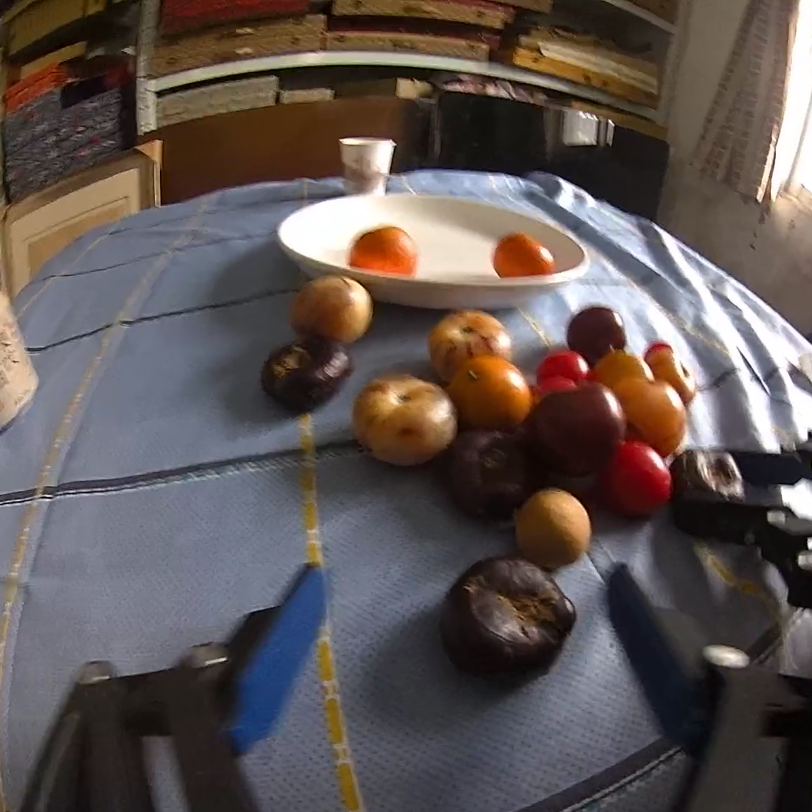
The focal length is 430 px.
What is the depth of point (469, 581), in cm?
12.6
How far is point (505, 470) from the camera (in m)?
0.167
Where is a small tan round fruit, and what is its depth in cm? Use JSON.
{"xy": [554, 527], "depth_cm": 14.6}
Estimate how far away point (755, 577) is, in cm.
15.2
